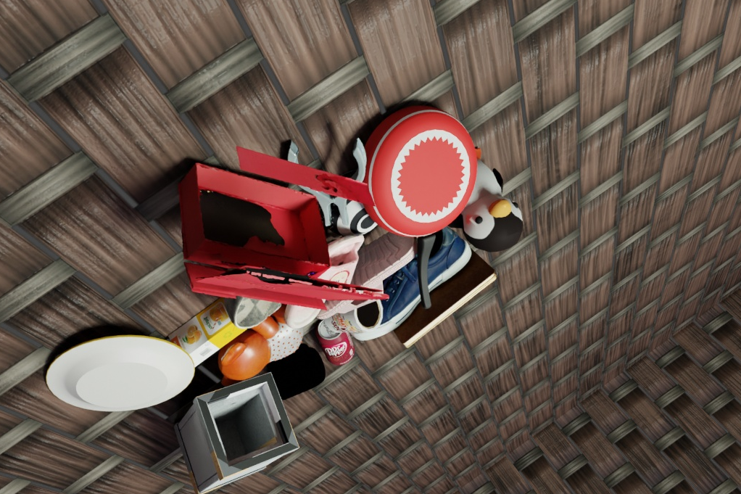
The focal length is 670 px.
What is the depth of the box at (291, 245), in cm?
87.1
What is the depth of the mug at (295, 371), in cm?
133.7
